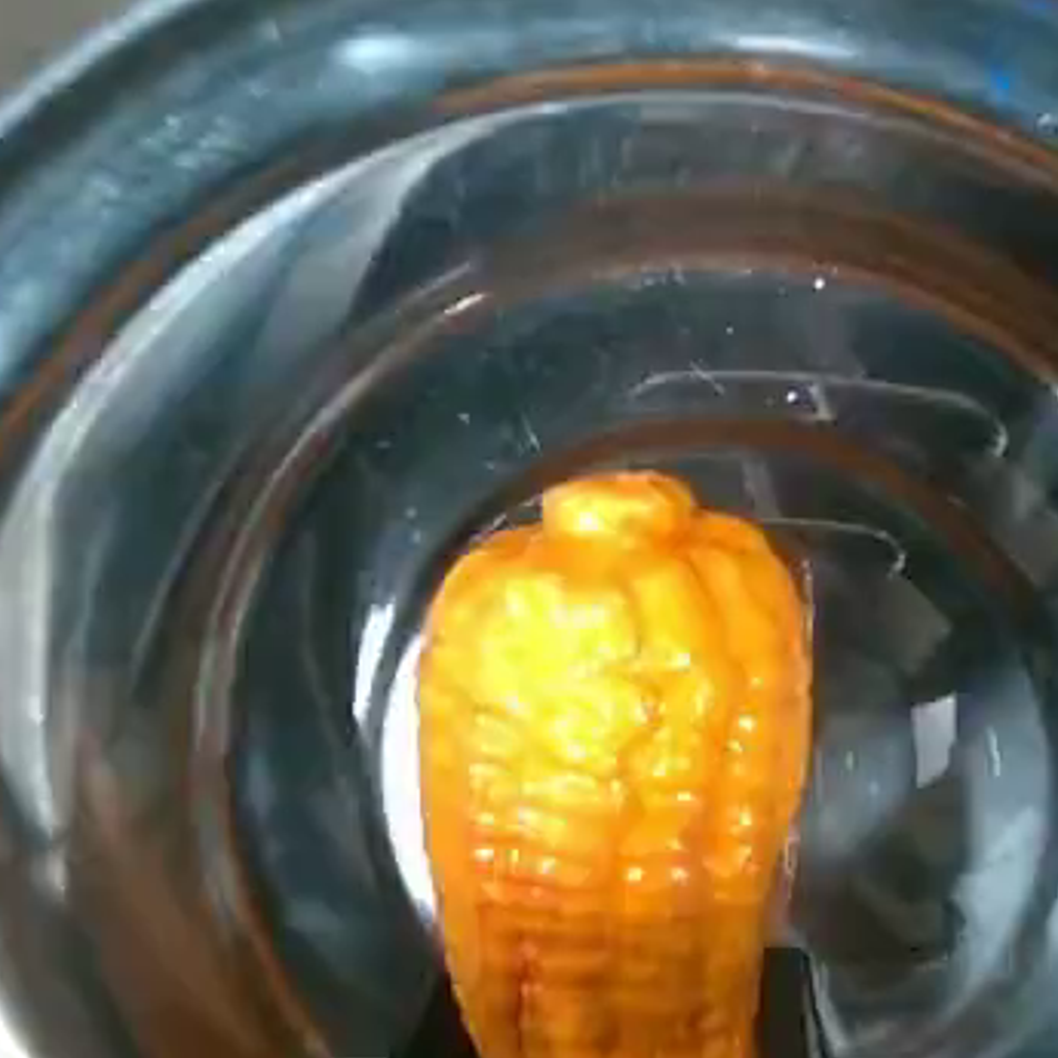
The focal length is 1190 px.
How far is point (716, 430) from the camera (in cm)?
21.7
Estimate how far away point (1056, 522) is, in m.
0.217
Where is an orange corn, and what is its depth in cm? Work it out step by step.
Location: (617, 673)
Edge pixels: (437, 893), (771, 893)
Size in pixels = 771 - 437 = 334 px
Real size ≈ 3.7 cm
Depth = focal length · real size / size in pixels = 1190 · 3.7 / 334 = 13.2 cm
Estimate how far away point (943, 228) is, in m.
0.189
